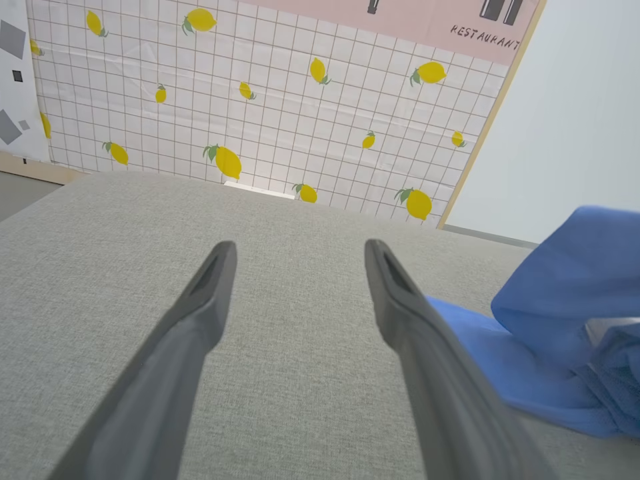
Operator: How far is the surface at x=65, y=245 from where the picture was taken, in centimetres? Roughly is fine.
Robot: Roughly 29 cm.
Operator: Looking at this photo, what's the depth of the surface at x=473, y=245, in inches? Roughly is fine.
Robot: Roughly 19 in.
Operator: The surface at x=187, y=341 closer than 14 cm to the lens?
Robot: Yes.
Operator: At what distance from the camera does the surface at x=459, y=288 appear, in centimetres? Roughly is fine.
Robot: Roughly 37 cm.
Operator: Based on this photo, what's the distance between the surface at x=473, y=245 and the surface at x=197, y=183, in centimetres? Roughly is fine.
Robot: Roughly 40 cm.
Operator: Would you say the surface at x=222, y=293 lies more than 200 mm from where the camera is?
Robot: No.
